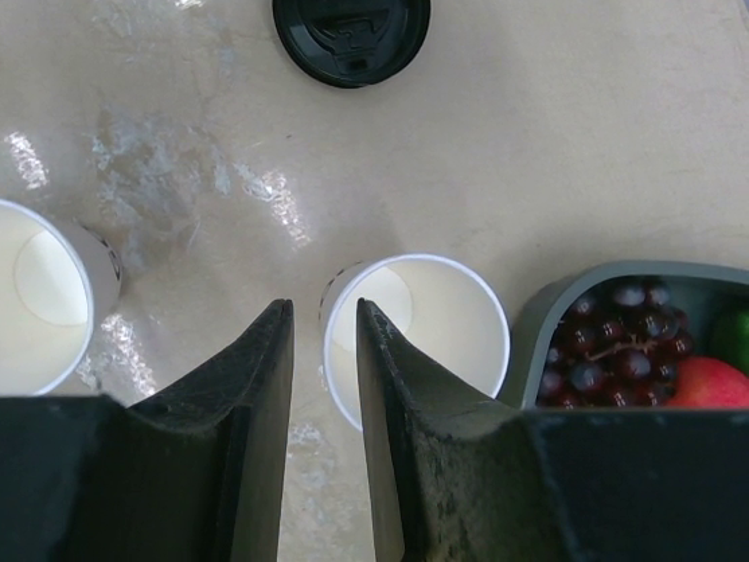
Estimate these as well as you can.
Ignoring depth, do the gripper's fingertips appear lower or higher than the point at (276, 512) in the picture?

higher

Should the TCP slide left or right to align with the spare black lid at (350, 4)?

right

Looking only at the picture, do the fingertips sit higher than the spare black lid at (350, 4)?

no

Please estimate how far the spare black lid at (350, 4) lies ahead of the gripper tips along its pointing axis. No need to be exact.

roughly 24 centimeters

